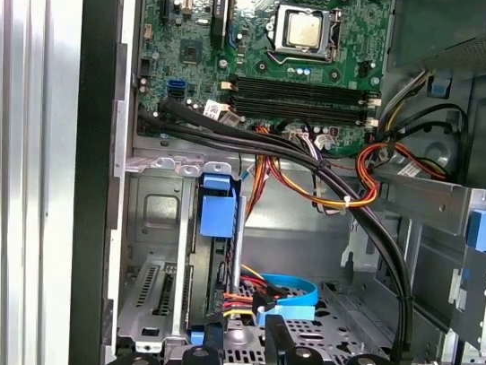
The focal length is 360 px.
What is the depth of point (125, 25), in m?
0.200
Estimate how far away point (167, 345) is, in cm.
23.8
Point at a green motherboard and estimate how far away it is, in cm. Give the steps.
Location: (292, 30)
Edges: (141, 49), (383, 62)
Span in the image = sqrt((383 - 141)**2 + (62 - 49)**2) = 242 px
Physical span ~ 24.6 cm
Depth = focal length * physical span / span in the image = 360 * 24.6 / 242 = 36.6 cm
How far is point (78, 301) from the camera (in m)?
0.212
